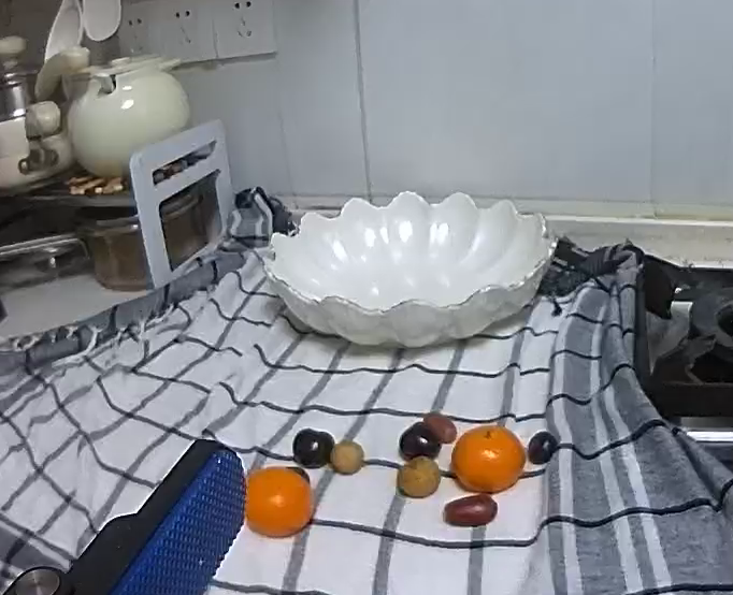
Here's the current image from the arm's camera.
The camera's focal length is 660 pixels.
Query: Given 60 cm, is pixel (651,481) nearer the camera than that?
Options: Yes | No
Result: Yes
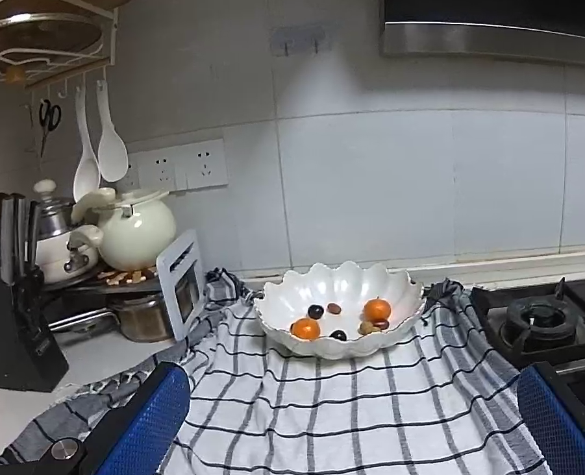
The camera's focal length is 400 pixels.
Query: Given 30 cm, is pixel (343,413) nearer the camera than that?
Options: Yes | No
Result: No
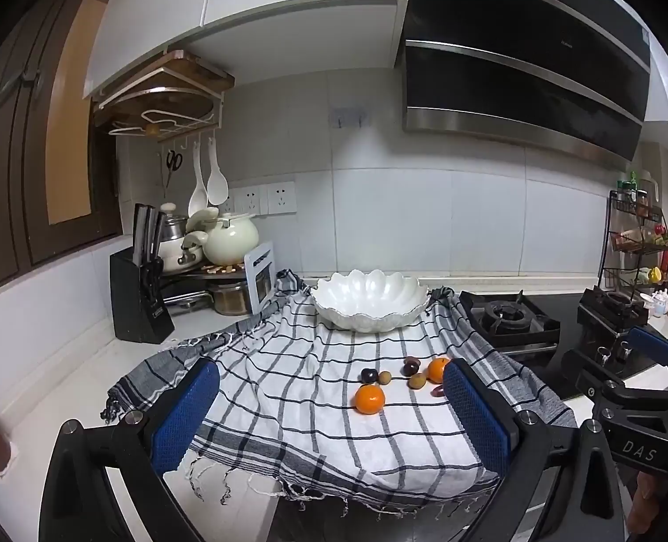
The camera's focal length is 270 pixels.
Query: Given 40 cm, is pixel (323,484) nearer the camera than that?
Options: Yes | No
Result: Yes
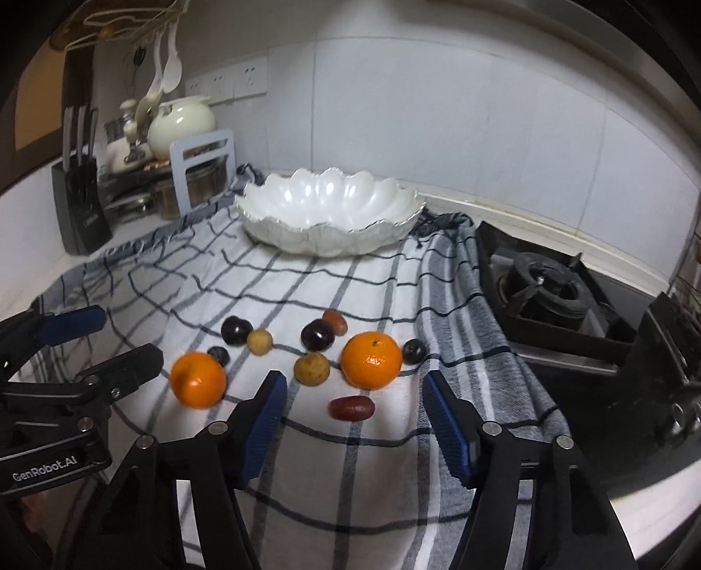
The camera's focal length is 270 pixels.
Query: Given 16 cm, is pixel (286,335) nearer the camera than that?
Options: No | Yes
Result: No
